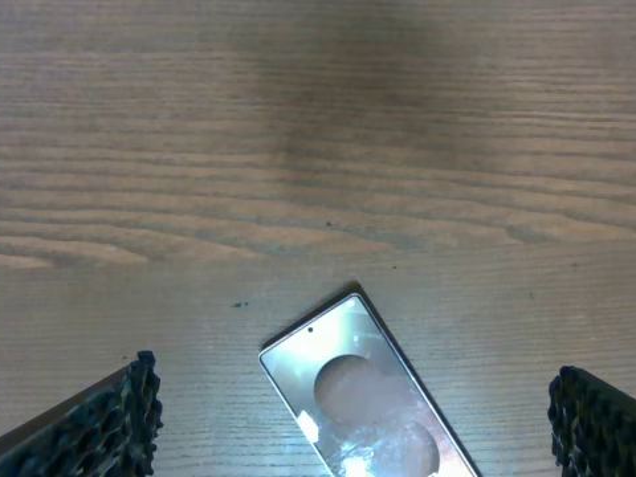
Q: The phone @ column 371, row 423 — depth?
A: 27.6cm
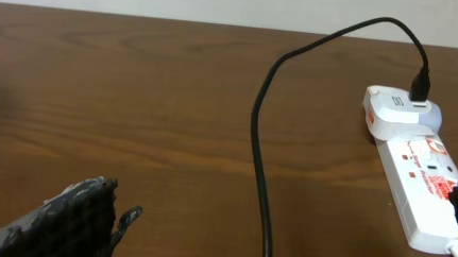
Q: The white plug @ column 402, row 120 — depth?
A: 33.9cm
